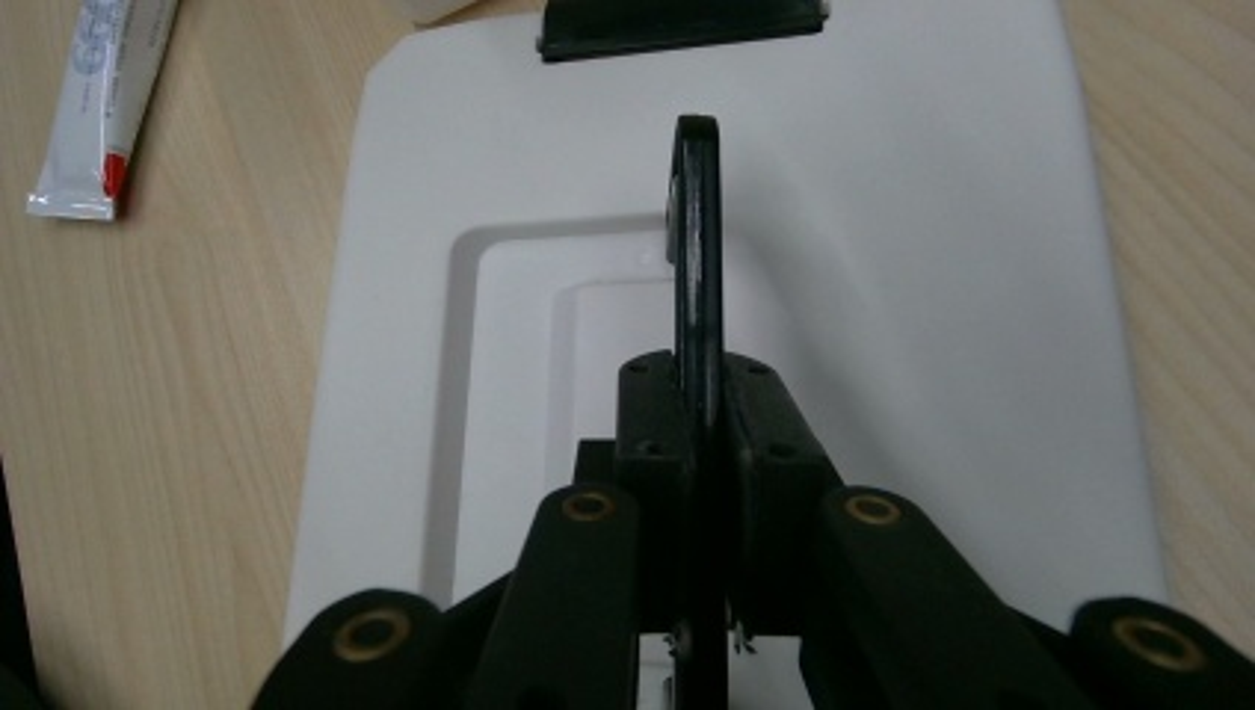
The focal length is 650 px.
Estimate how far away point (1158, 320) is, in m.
0.147
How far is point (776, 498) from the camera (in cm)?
7.3
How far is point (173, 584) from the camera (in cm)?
17.8
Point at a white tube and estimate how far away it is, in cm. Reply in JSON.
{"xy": [122, 39], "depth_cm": 21.0}
